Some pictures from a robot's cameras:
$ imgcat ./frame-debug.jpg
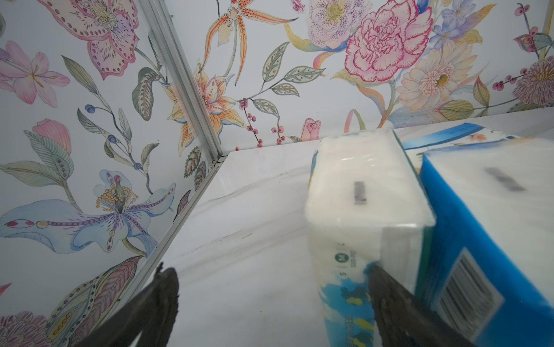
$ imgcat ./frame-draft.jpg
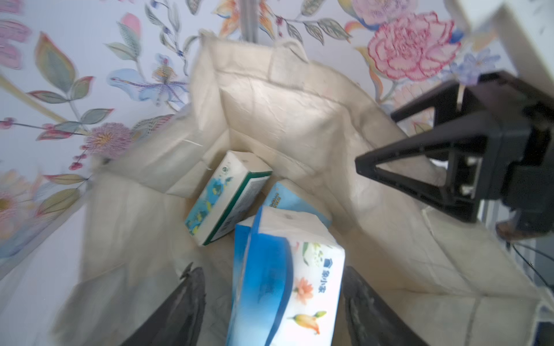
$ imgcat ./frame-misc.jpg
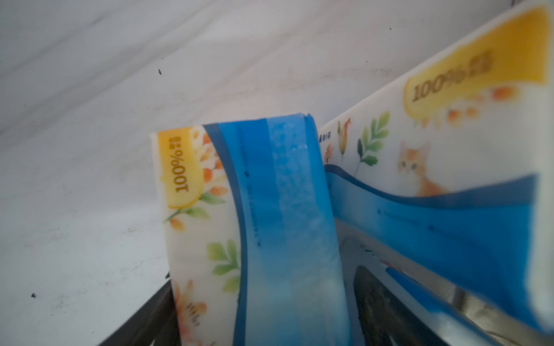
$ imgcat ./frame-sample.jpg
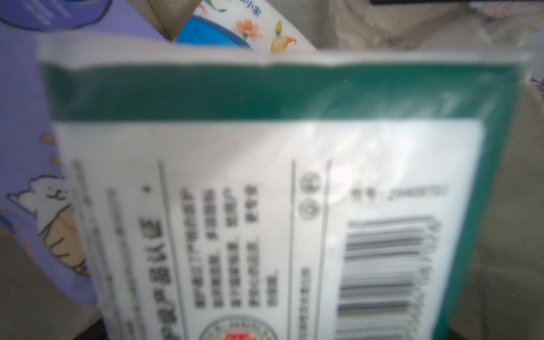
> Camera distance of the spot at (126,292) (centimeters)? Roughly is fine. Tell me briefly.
Somewhere near 5 cm.
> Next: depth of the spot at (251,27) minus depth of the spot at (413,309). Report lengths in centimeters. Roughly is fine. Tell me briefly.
The spot at (251,27) is 6 cm farther back.
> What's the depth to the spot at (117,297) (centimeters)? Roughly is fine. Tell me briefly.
About 5 cm.
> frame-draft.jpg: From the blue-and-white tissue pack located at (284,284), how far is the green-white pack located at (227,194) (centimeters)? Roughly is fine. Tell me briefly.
~18 cm
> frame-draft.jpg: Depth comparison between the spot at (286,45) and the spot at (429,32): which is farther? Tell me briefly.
The spot at (429,32), it's more distant.
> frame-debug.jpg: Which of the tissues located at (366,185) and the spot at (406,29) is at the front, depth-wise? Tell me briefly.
Pretty sure it's the tissues located at (366,185).
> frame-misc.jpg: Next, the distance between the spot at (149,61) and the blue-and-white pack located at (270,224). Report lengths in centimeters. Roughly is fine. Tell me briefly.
Estimated: 16 cm.
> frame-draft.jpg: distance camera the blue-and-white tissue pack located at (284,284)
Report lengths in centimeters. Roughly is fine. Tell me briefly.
Its depth is about 12 cm.
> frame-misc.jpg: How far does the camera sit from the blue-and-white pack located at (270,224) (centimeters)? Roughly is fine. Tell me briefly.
It's about 7 cm away.
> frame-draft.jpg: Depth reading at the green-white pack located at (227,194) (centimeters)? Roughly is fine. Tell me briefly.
28 cm.
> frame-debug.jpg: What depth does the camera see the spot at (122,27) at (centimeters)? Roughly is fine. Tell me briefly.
About 34 cm.
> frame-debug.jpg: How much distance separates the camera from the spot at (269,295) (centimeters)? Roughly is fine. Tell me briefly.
Its depth is about 20 cm.
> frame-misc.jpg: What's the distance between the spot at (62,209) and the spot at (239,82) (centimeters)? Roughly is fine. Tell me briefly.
Estimated: 16 cm.
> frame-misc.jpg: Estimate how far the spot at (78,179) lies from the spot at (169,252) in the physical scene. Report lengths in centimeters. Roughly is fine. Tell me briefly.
That's roughly 14 cm.
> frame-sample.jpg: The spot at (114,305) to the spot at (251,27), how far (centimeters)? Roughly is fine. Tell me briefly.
I'd say 13 cm.
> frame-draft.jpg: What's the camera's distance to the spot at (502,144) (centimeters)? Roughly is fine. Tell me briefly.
I'd say 10 cm.
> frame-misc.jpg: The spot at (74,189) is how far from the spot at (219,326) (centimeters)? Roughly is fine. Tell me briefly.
About 15 cm, straight-line.
